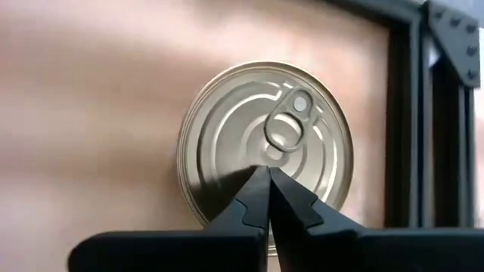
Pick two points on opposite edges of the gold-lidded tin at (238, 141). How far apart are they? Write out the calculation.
Physical size ≈ 9.2 cm
Edge pixels: (177, 148), (349, 129)
Apparent size = √((349 - 177)² + (148 - 129)²) = 173 px
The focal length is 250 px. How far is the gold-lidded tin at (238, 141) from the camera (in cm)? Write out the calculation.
Depth = focal length · physical size / apparent size = 250 · 9.2 / 173 = 13.3 cm
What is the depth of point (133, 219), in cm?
12.3
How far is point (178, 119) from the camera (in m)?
0.13
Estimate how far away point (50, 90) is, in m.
0.11
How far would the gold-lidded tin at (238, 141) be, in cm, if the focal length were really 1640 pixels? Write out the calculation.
Depth = focal length · physical size / apparent size = 1640 · 9.2 / 173 = 87.2 cm
